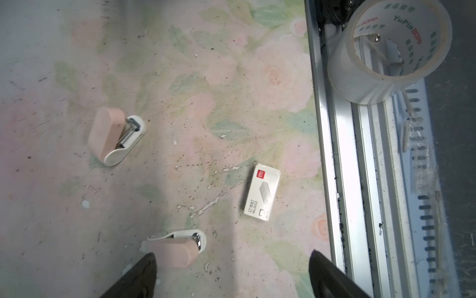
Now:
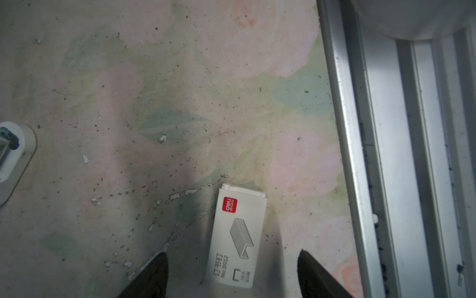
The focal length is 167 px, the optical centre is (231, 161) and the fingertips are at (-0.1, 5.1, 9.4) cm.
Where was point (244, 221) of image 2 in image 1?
[268, 183]
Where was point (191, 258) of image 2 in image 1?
[231, 207]
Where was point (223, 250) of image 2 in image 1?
[254, 198]
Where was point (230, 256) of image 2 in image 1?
[258, 201]
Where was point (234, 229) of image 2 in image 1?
[262, 187]
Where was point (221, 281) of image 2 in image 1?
[252, 215]
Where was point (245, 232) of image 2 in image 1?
[267, 189]
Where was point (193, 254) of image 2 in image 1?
[233, 205]
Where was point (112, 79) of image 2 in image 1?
[198, 100]
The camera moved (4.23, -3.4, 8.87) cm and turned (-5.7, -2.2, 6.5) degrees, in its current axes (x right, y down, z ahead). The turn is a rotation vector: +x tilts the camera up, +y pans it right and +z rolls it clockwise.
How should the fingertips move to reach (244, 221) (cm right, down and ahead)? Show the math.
In image 1: (268, 183)
Lens distortion: small
With the camera's turn undone = (268, 183) rotated by (5.7, 2.2, -6.5) degrees = (276, 162)
Disparity in y = 162 - 221 = -59 px
Pixels from centre = 162 - 161 = 1 px
Depth = (focal length * move down - pixels from centre * move ahead) / disparity = (167 * (-3.4) - 1 * 8.87) / (-59) = (-567.8 - 8.87) / (-59) = -576.67 / (-59) = 9.8 cm
Right of the camera ≈ 0.8 cm
Down from the camera ≈ 3.2 cm
Offset = (right, down, depth) - fingertips = (0.8, 3.2, 9.8) - (-0.1, 5.1, 9.4) = (0.9, -1.9, 0.4) cm
Between the fingers? maybe
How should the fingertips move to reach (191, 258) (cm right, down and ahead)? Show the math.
In image 1: (231, 207)
Lens distortion: small
With the camera's turn undone = (231, 207) rotated by (5.7, 2.2, -6.5) degrees = (242, 189)
Disparity in y = 189 - 258 = -69 px
Pixels from centre = 189 - 161 = 28 px
Depth = (focal length * move down - pixels from centre * move ahead) / disparity = (167 * (-3.4) - 28 * 8.87) / (-69) = (-567.8 - 248.36) / (-69) = -816.16 / (-69) = 11.8 cm
Right of the camera ≈ -2.8 cm
Down from the camera ≈ 6.3 cm
Offset = (right, down, depth) - fingertips = (-2.8, 6.3, 11.8) - (-0.1, 5.1, 9.4) = (-2.7, 1.2, 2.4) cm
Between the fingers? no
